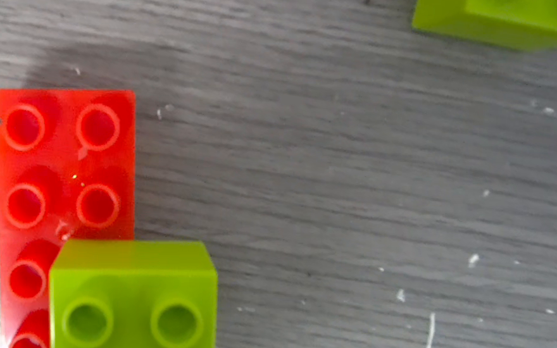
camera to the spot at pixel (438, 135) distance pls
Answer in mm. The camera is 132 mm from the spot at pixel (438, 135).
What distance is there between the spot at pixel (291, 111) and the spot at pixel (286, 180) (mm)? They're about 17 mm apart.
distance camera the spot at pixel (128, 57)
Answer in mm. Close to 103 mm.
From this vantage point, how far off is the spot at pixel (549, 300) (mm)? Depth: 148 mm.
If you measured straight from the spot at pixel (85, 320) to the spot at pixel (549, 300) with a ruler, what would you get (mm)? Just about 129 mm.
what is distance of the spot at pixel (85, 320) to the camera
Answer in mm. Its depth is about 71 mm.
